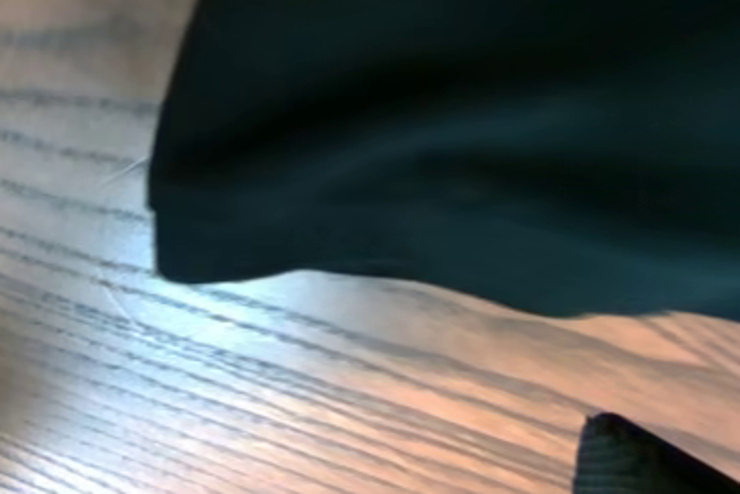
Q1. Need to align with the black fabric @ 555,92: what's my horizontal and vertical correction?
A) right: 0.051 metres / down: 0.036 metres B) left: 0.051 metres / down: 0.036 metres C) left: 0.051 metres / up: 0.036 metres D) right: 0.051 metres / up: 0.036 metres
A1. D)

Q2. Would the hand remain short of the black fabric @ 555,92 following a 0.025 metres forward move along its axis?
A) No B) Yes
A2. B)

